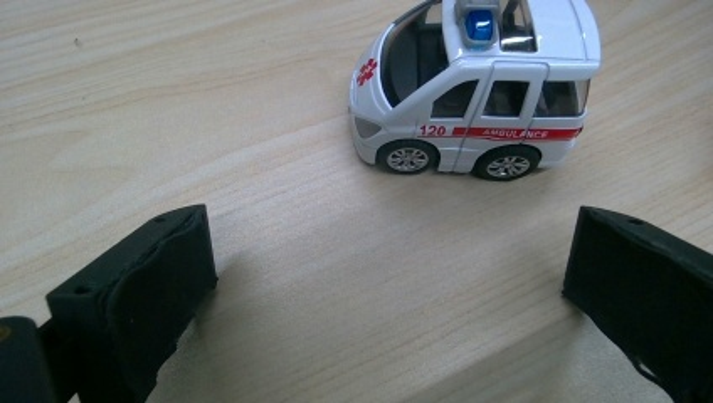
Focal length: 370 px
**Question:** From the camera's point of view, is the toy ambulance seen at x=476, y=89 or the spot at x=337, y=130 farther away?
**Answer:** spot at x=337, y=130

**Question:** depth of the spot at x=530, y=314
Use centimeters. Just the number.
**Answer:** 9.3

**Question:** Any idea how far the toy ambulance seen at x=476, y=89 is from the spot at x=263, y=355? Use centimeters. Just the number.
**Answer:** 8.1

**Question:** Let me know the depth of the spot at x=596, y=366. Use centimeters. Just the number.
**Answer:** 8.7

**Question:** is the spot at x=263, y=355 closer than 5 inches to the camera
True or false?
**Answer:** true

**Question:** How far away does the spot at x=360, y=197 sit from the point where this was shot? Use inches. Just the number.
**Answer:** 4.3

